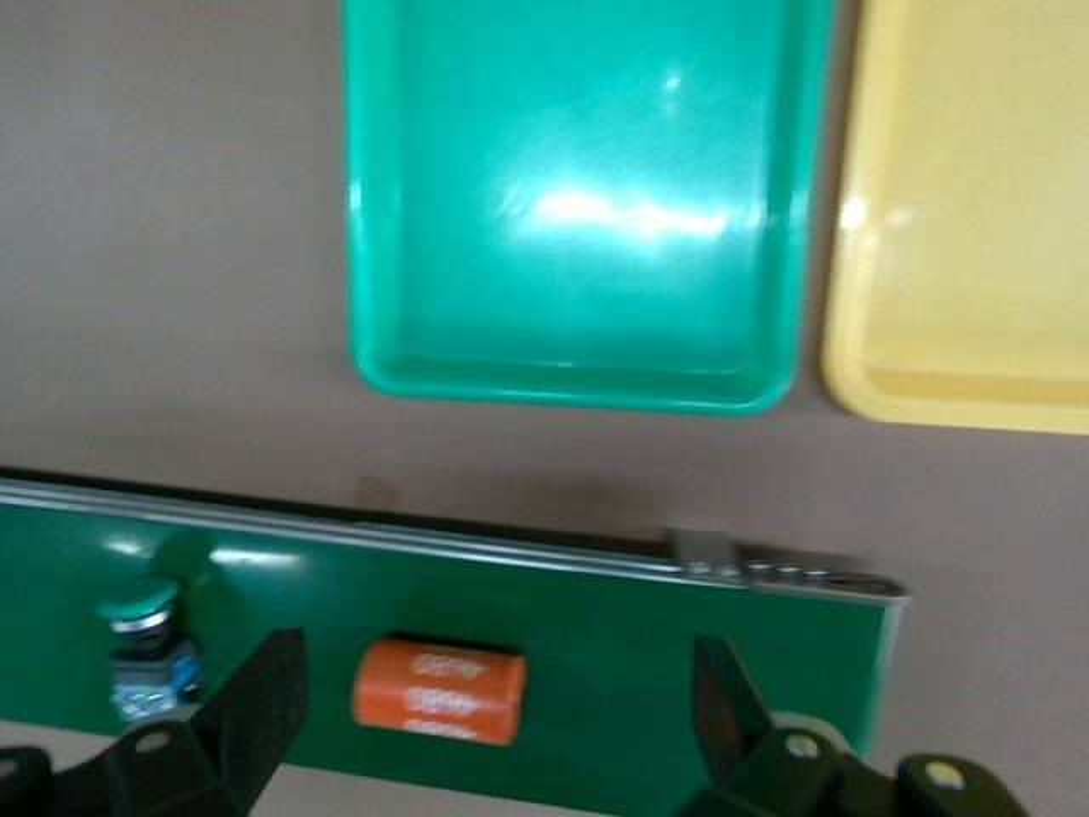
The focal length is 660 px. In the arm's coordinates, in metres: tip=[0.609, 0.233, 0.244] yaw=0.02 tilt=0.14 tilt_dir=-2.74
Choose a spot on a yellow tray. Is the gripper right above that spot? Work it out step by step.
Yellow tray: pixel (958, 307)
Spot straight below the gripper: (580, 441)
Offset right in the picture ≈ 0.210 m
Offset up in the picture ≈ 0.081 m
Picture right, in the arm's axes = (cos(yaw), sin(yaw)) = (cos(0.02), sin(0.02)) = (1.000, 0.020)
Picture up, in the arm's axes = (-sin(yaw), cos(yaw)) = (-0.020, 1.000)
Move = offset right × picture right + offset up × picture up = 0.210 × (1.000, 0.020) + 0.081 × (-0.020, 1.000) = (0.208, 0.085) m
New position = tip + move = (0.609, 0.233) + (0.208, 0.085) = (0.817, 0.318) m
Distance to move = √(0.208² + 0.085²) = 0.225 m
Lined up (within 0.02 m)? 0.225 ≥ 0.02, so no
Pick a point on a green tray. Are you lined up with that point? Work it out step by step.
Green tray: pixel (581, 174)
Spot straight below the gripper: (580, 441)
Offset right in the picture ≈ 0.001 m
Offset up in the picture ≈ 0.155 m
Picture right, in the arm's axes = (cos(yaw), sin(yaw)) = (cos(0.02), sin(0.02)) = (1.000, 0.020)
Picture up, in the arm's axes = (-sin(yaw), cos(yaw)) = (-0.020, 1.000)
Move = offset right × picture right + offset up × picture up = 0.001 × (1.000, 0.020) + 0.155 × (-0.020, 1.000) = (-0.002, 0.155) m
New position = tip + move = (0.609, 0.233) + (-0.002, 0.155) = (0.607, 0.388) m
Distance to move = √((-0.002)² + 0.155²) = 0.155 m
Lined up (within 0.02 m)? 0.155 ≥ 0.02, so no
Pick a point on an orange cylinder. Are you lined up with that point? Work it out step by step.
Orange cylinder: pixel (414, 688)
Spot straight below the gripper: (580, 441)
Offset right in the picture ≈ -0.080 m
Offset up in the picture ≈ -0.114 m
Picture right, in the arm's axes = (cos(yaw), sin(yaw)) = (cos(0.02), sin(0.02)) = (1.000, 0.020)
Picture up, in the arm's axes = (-sin(yaw), cos(yaw)) = (-0.020, 1.000)
Move = offset right × picture right + offset up × picture up = -0.080 × (1.000, 0.020) + (-0.114) × (-0.020, 1.000) = (-0.078, -0.116) m
New position = tip + move = (0.609, 0.233) + (-0.078, -0.116) = (0.531, 0.117) m
Distance to move = √((-0.078)² + (-0.116)²) = 0.140 m
Lined up (within 0.02 m)? 0.140 ≥ 0.02, so no
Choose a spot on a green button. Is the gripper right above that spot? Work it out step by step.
Green button: pixel (142, 596)
Spot straight below the gripper: (580, 441)
Offset right in the picture ≈ -0.245 m
Offset up in the picture ≈ -0.079 m
Picture right, in the arm's axes = (cos(yaw), sin(yaw)) = (cos(0.02), sin(0.02)) = (1.000, 0.020)
Picture up, in the arm's axes = (-sin(yaw), cos(yaw)) = (-0.020, 1.000)
Move = offset right × picture right + offset up × picture up = -0.245 × (1.000, 0.020) + (-0.079) × (-0.020, 1.000) = (-0.243, -0.084) m
New position = tip + move = (0.609, 0.233) + (-0.243, -0.084) = (0.366, 0.149) m
Distance to move = √((-0.243)² + (-0.084)²) = 0.257 m
Lined up (within 0.02 m)? 0.257 ≥ 0.02, so no
